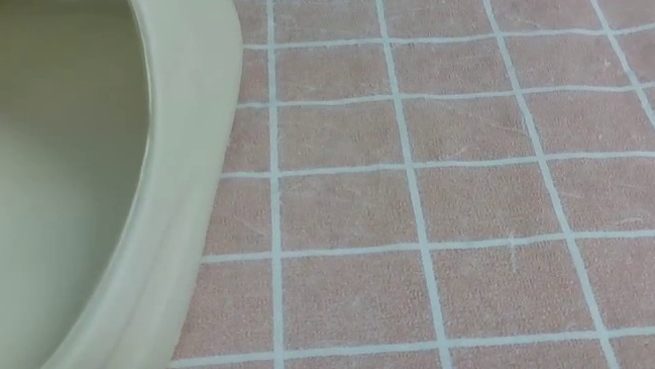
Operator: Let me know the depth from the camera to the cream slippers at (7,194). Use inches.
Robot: 11.9 inches.
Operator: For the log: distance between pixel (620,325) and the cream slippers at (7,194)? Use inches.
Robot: 7.9 inches.
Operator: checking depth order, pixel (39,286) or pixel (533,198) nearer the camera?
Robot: Pixel (39,286).
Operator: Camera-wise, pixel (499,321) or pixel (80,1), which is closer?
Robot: Pixel (499,321).
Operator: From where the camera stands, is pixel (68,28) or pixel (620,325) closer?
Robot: Pixel (620,325).
